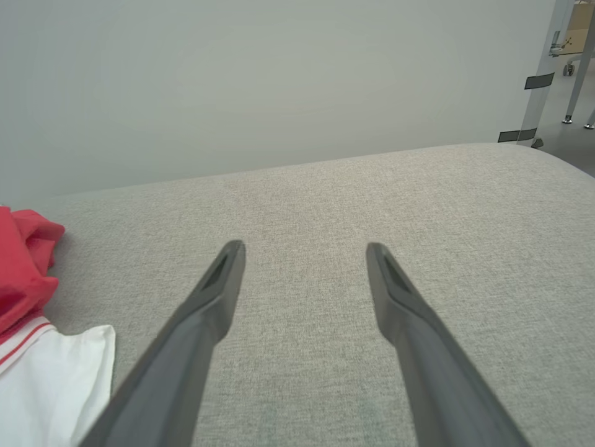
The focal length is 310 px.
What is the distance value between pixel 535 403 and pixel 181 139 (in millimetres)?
613

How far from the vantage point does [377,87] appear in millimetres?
513

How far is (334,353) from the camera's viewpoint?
17.1cm

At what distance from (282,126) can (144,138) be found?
27.6 centimetres

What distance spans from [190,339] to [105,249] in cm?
25.7

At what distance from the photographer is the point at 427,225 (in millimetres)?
254

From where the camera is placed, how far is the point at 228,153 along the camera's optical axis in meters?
0.600

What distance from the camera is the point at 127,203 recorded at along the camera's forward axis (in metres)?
0.353

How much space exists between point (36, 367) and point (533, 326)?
0.961ft

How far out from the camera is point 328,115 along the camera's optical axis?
54.5cm

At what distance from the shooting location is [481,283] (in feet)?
0.654

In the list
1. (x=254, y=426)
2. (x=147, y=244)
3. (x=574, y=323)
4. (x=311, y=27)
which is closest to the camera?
(x=254, y=426)

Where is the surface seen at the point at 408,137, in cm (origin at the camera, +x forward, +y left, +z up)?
(56.3, -20.8, 16.0)

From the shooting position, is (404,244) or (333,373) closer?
(333,373)

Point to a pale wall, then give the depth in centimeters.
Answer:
[209,81], 51.9 centimeters

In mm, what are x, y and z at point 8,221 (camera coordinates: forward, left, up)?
(211, 209, 2)

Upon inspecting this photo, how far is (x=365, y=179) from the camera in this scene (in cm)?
33.7
